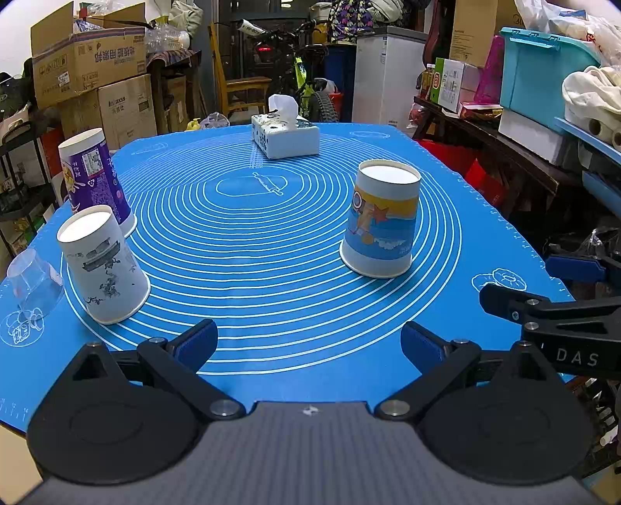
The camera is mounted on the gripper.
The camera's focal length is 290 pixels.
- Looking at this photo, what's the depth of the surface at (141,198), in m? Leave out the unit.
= 0.349
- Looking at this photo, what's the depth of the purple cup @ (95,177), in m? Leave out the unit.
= 0.226
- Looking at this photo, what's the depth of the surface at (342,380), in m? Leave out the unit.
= 0.169
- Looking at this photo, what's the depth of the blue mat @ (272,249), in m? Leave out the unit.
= 0.270
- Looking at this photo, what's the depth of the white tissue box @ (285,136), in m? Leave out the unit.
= 0.428
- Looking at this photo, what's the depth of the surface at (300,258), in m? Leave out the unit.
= 0.262
